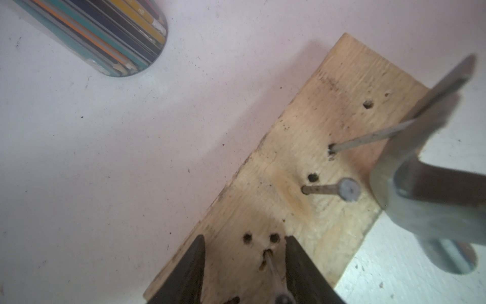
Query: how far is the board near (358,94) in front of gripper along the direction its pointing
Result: Around 54 millimetres to go.
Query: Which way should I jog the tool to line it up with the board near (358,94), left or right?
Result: Going by the photo, right.
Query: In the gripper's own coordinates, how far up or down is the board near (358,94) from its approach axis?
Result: Move 68 millimetres up.
